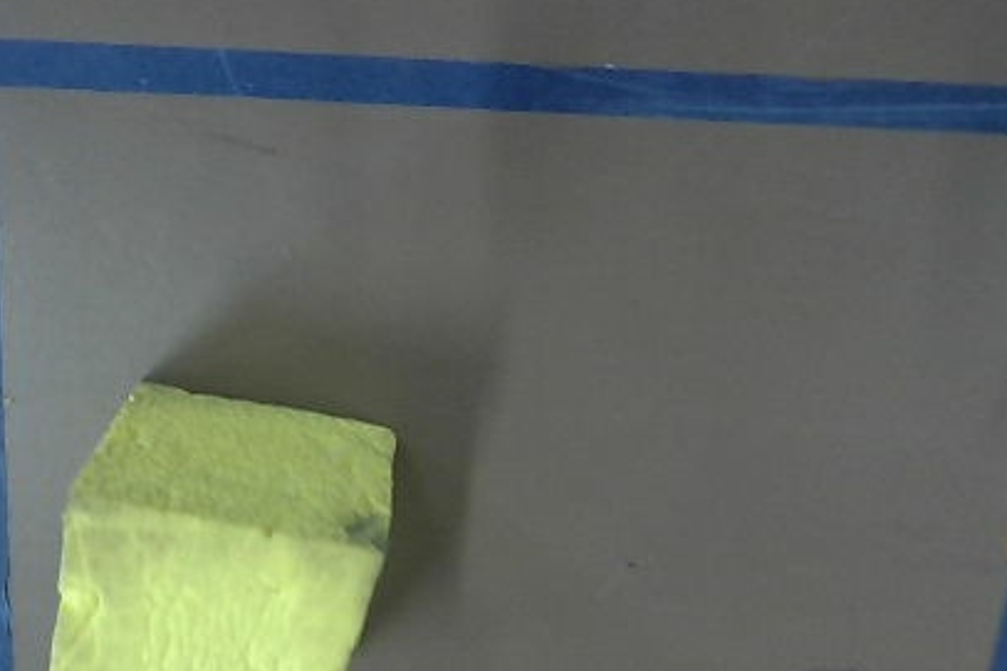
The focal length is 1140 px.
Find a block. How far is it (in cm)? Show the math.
Position in the image: (228, 521)
Opposite edges: (61, 573), (360, 631)
Size in pixels = sqrt((360 - 61)^2 + (631 - 573)^2) = 305 px
Actual size ≈ 5.5 cm
Distance from the camera = focal length * actual size / size in pixels = 1140 * 5.5 / 305 = 20.6 cm
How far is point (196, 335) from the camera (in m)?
0.25
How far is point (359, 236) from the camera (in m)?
0.25
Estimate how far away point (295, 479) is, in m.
0.23
